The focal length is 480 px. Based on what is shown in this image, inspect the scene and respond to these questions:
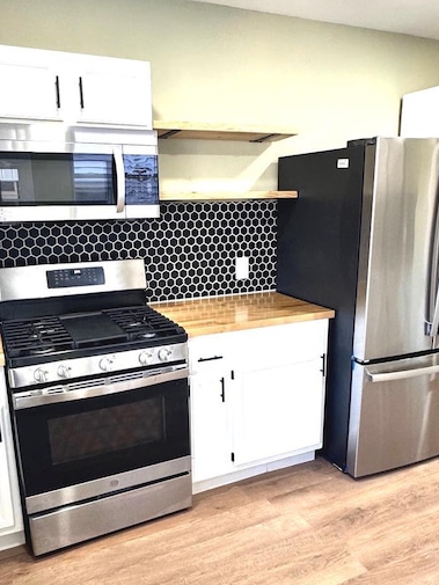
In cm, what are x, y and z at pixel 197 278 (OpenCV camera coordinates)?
(-14, -8, 295)

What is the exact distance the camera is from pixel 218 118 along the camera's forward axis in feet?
9.40

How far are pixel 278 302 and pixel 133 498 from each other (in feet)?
4.50

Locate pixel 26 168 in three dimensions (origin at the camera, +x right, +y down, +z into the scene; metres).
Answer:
(-0.83, -0.53, 2.06)

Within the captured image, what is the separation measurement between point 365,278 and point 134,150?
4.25 feet

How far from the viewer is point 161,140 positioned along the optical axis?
2.75 metres

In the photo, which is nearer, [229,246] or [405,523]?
[405,523]

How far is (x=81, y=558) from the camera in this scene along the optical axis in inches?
81.5

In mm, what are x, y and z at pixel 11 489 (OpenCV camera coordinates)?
(-917, 868, 2039)

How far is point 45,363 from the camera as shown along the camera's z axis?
75.6 inches

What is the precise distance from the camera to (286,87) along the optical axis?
9.91 ft

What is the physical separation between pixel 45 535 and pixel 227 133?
7.22ft

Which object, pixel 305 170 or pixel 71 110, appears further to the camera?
pixel 305 170

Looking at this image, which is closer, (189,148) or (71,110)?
(71,110)

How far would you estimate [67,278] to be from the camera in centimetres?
248

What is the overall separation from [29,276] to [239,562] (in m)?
1.68

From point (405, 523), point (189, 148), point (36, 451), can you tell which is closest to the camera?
point (36, 451)

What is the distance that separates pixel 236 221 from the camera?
3022mm

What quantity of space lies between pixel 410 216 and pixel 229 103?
1216mm

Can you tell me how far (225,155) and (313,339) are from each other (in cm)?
121

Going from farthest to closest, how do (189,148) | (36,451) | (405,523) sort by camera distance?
(189,148)
(405,523)
(36,451)

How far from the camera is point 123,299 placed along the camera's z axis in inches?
105

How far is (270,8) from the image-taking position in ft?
9.33
